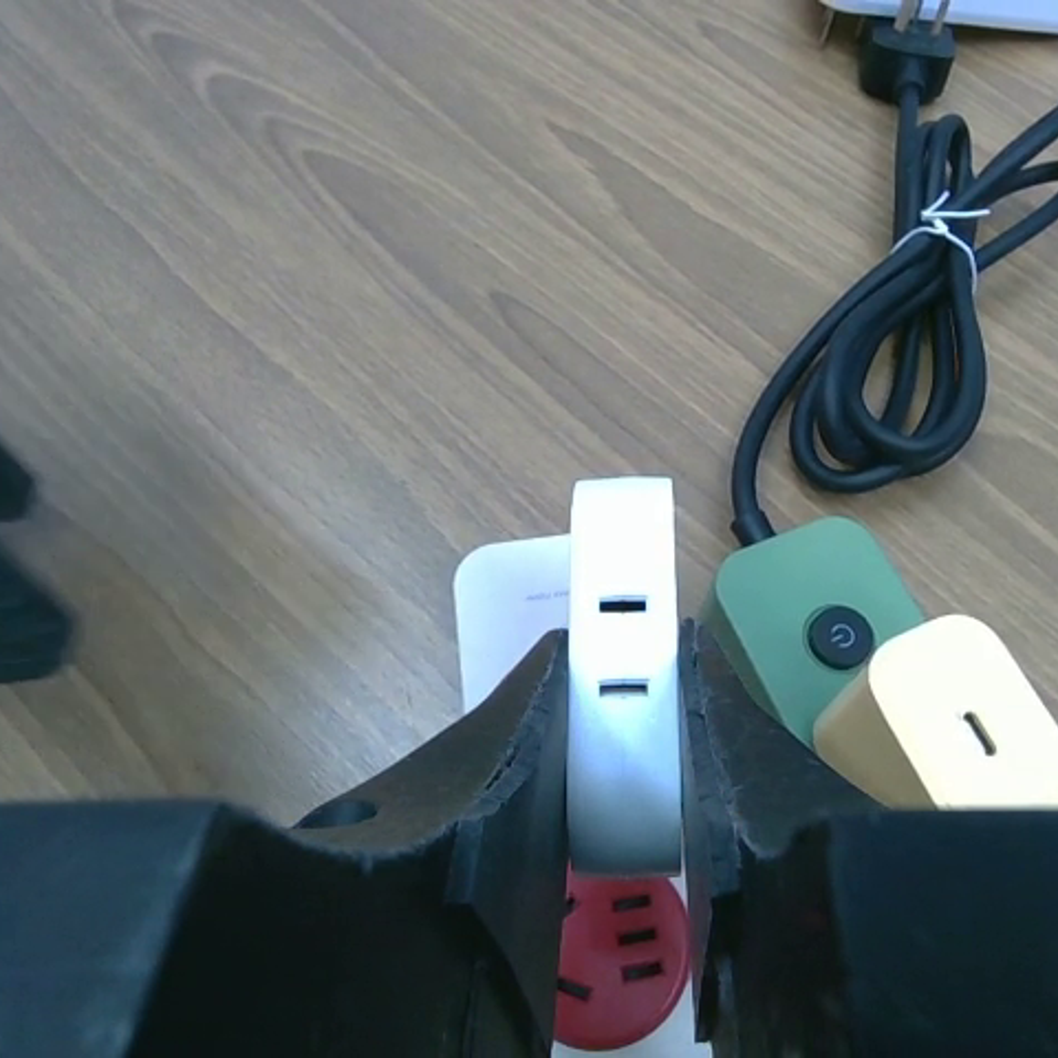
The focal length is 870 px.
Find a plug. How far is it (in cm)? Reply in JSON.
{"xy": [907, 49], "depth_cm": 33.0}
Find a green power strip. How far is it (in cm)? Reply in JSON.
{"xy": [803, 605], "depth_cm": 21.1}
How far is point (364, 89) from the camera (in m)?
0.327
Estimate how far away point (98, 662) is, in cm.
21.8
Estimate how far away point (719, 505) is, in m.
0.255
